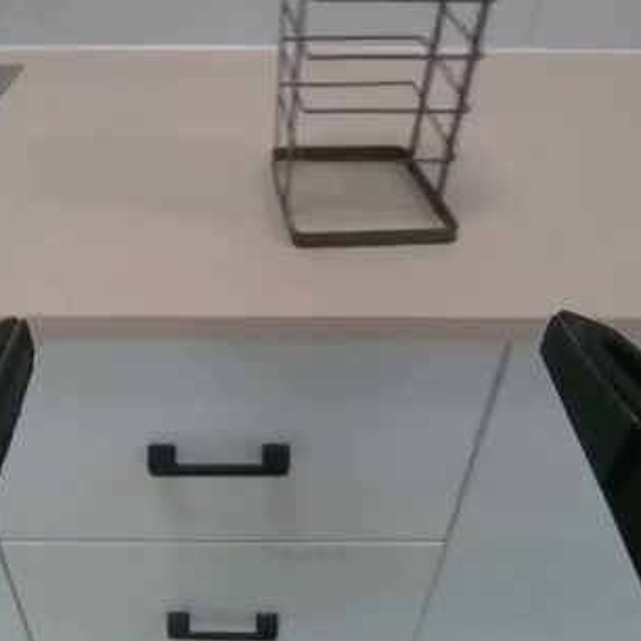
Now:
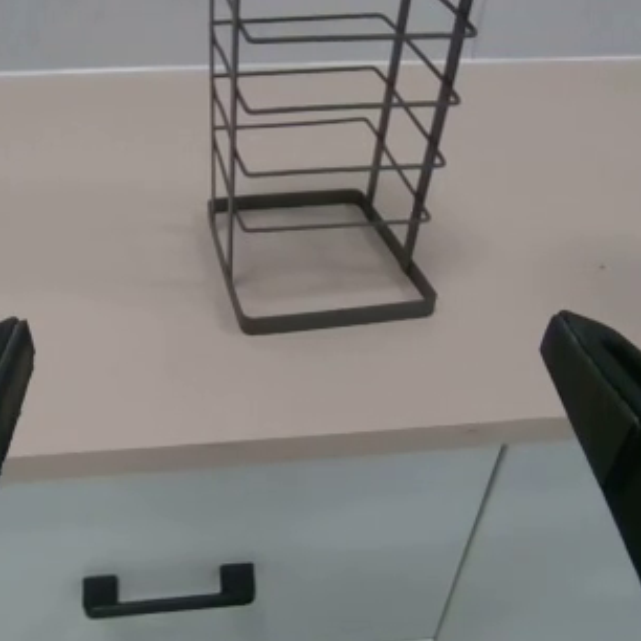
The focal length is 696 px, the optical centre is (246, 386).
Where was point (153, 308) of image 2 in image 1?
[221, 226]
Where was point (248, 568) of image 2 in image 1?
[285, 448]
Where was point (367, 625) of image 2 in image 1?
[385, 518]
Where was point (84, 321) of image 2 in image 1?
[164, 231]
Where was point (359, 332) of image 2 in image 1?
[391, 251]
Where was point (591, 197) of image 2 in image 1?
[615, 164]
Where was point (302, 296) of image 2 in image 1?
[346, 223]
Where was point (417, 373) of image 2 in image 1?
[436, 282]
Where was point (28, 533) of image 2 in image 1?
[109, 393]
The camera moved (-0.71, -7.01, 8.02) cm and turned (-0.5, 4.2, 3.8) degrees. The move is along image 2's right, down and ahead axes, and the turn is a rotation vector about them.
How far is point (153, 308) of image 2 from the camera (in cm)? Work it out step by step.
In image 1: (221, 226)
Lens distortion: small
With the camera's turn undone = (221, 226) rotated by (0.5, -4.2, -3.8) degrees = (159, 222)
Parallax in y = 222 - 308 = -86 px
Pixels from centre = 222 - 386 = -164 px
Depth = (focal length * move down - pixels from centre * move ahead) / parallax = (696 * (-7.01) - (-164) * 8.02) / (-86) = (-4878.96 - (-1315.28)) / (-86) = -3563.68 / (-86) = 41.4 cm
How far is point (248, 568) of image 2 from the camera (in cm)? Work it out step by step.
In image 1: (285, 448)
Lens distortion: small
With the camera's turn undone = (285, 448) rotated by (0.5, -4.2, -3.8) degrees = (238, 441)
Parallax in y = 441 - 568 = -127 px
Pixels from centre = 441 - 386 = 55 px
Depth = (focal length * move down - pixels from centre * move ahead) / parallax = (696 * (-7.01) - 55 * 8.02) / (-127) = (-4878.96 - 441.1) / (-127) = -5320.06 / (-127) = 41.9 cm
